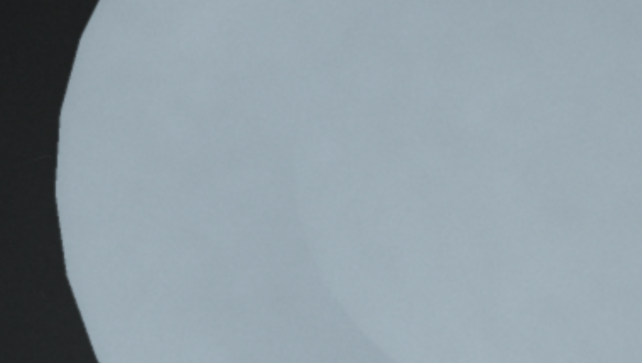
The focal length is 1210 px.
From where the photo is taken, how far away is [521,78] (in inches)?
10.25

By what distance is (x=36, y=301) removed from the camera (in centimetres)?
24.8

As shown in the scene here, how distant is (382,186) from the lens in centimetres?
25.0

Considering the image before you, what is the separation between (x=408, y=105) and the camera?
0.26 m

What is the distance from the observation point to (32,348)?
9.56 inches

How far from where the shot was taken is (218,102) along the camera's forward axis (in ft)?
0.84
